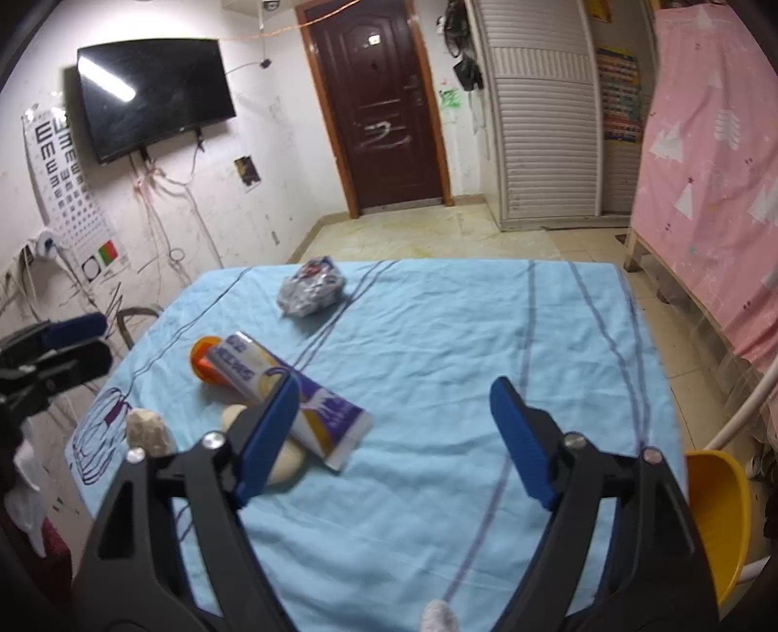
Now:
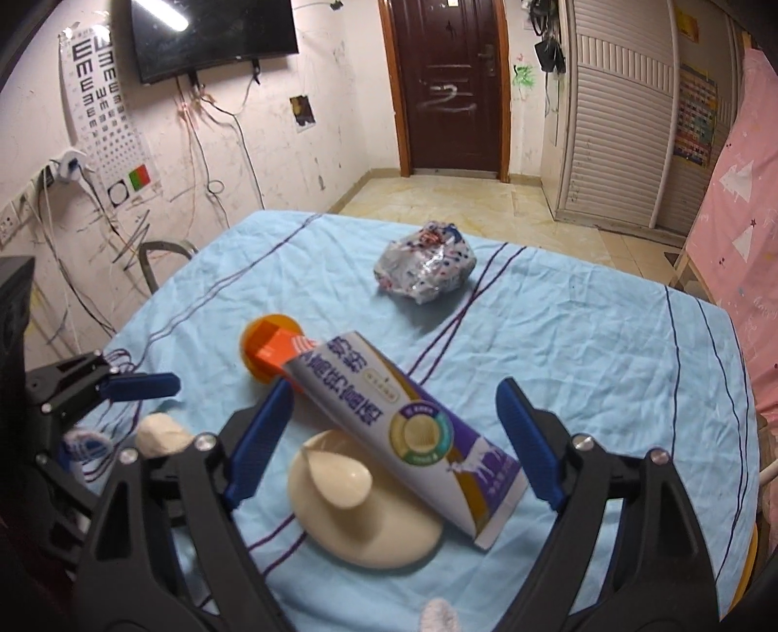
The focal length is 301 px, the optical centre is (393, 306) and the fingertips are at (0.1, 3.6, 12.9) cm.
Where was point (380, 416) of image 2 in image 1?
[253, 376]
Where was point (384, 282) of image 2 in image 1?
[285, 308]
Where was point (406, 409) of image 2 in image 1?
[269, 371]
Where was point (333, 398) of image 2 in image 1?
[230, 370]
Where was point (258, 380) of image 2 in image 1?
[206, 383]
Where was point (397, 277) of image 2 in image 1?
[291, 302]
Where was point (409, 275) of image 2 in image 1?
[295, 299]
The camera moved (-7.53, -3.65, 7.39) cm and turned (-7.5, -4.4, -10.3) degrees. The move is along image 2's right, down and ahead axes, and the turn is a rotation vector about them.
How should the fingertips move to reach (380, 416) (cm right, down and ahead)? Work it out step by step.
In image 1: (253, 376)
Lens distortion: large, but it has little effect on this depth
With the camera's turn undone = (253, 376) rotated by (7.5, 4.4, 10.3) degrees = (276, 311)
Disparity in y = 311 - 416 = -105 px
Pixels from centre = 311 - 306 = 5 px
Depth = (focal length * move down - pixels from centre * move ahead) / disparity = (301 * (-3.65) - 5 * 7.39) / (-105) = (-1098.65 - 36.95) / (-105) = -1135.6 / (-105) = 10.8 cm
Right of the camera ~ -0.5 cm
Down from the camera ~ 4.2 cm
From the fingertips = (right, down, depth) - fingertips = (-0.5, 4.2, 10.8) - (0.1, 3.6, 12.9) = (-0.6, 0.6, -2.1) cm
If I closed now, would that point be between the fingertips? yes
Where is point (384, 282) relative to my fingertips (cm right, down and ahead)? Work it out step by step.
In image 1: (285, 308)
Lens distortion: too large to triangulate
Estimated depth ~ 21.7 cm
Right of the camera = (x - centre x) * depth / focal length = (384 - 393) * 21.7 / 301 = -0.6 cm
Down from the camera = (y - centre y) * depth / focal length = (282 - 306) * 21.7 / 301 = -1.7 cm
From the fingertips = (right, down, depth) - fingertips = (-0.6, -1.7, 21.7) - (0.1, 3.6, 12.9) = (-0.7, -5.3, 8.8) cm
If I closed now, would that point be between the fingertips? no
